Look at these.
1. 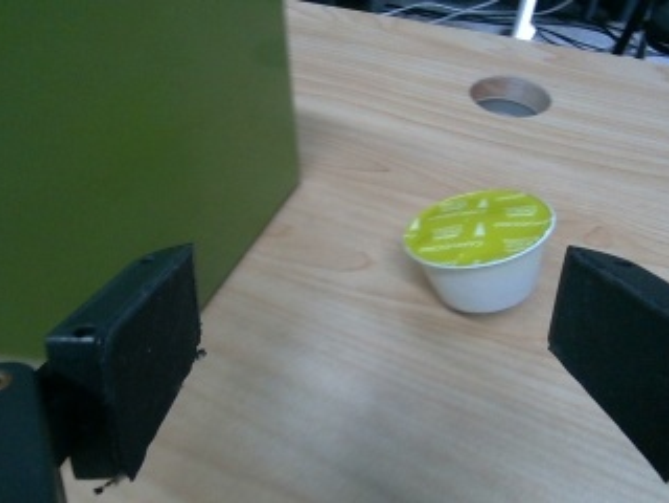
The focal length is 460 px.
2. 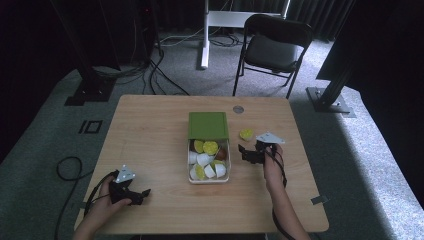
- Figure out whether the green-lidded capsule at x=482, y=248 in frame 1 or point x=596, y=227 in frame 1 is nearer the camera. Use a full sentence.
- Of the two, point x=596, y=227 in frame 1 and the green-lidded capsule at x=482, y=248 in frame 1, the one nearest the camera is the green-lidded capsule at x=482, y=248 in frame 1.
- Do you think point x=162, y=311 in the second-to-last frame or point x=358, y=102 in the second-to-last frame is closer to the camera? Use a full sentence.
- Point x=162, y=311 in the second-to-last frame and point x=358, y=102 in the second-to-last frame differ in depth, and the closer of them is point x=162, y=311 in the second-to-last frame.
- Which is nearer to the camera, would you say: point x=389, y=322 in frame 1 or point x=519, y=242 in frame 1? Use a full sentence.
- Between point x=389, y=322 in frame 1 and point x=519, y=242 in frame 1, the lens is nearest to point x=519, y=242 in frame 1.
